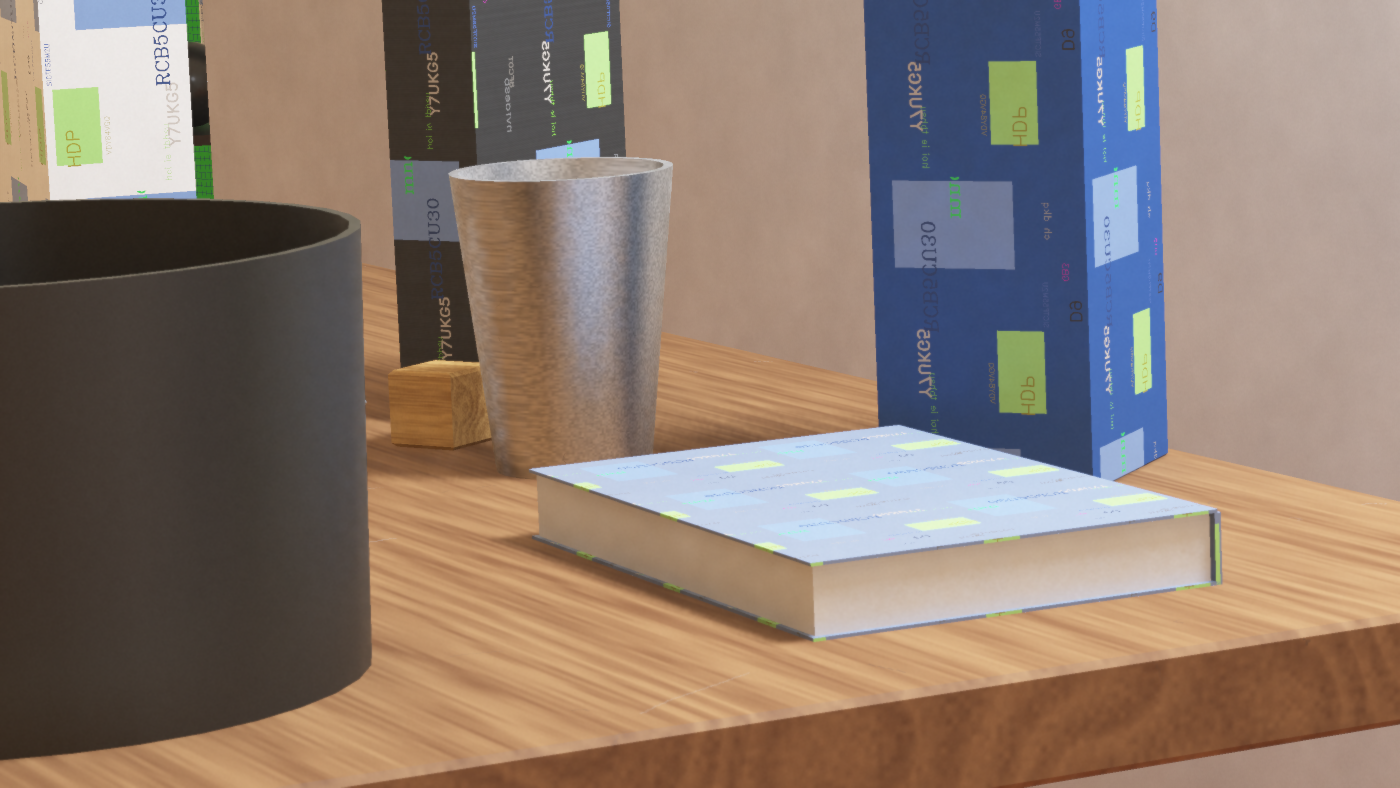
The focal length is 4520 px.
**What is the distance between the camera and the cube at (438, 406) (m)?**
I'd estimate 1.52 m.

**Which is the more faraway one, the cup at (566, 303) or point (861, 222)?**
Point (861, 222) sits farther back.

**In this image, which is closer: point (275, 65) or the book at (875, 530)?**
The book at (875, 530) is closer.

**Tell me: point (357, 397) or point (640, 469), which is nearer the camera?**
Point (357, 397) is closer to the camera.

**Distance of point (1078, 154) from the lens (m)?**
Roughly 1.38 m.

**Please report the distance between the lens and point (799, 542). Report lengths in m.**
Around 1.22 m.

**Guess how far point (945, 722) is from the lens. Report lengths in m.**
Around 1.13 m.

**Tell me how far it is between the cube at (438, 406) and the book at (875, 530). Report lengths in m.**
0.32 m or so.

